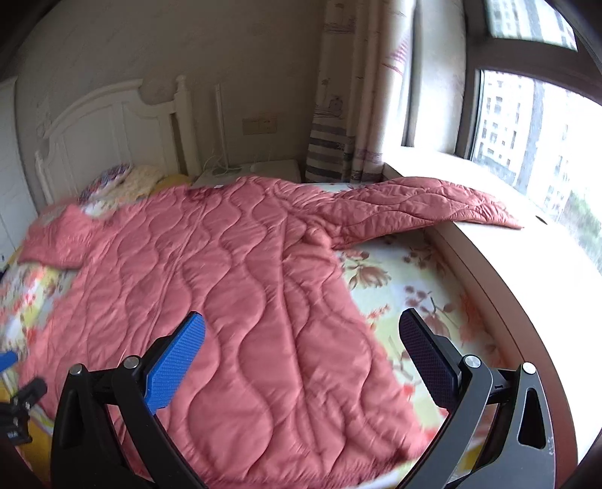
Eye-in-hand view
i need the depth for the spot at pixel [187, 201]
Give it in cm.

51.4 cm.

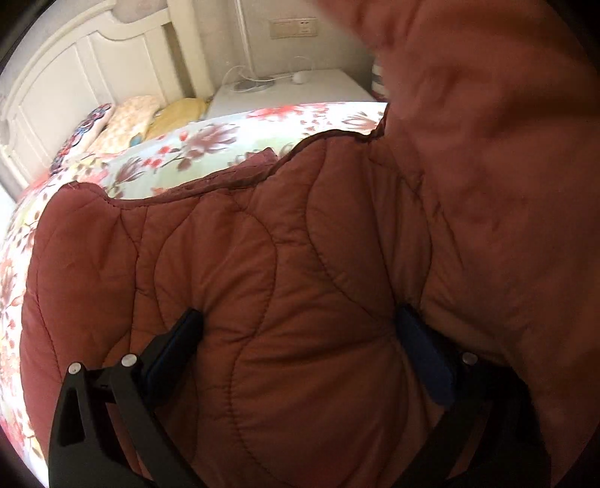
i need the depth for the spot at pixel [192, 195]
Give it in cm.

14.1 cm.

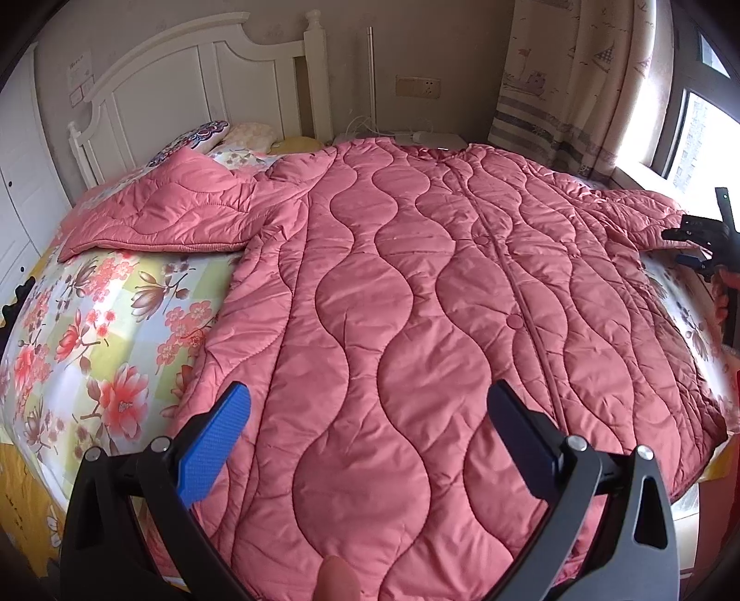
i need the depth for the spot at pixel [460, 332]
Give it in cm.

19.6 cm.

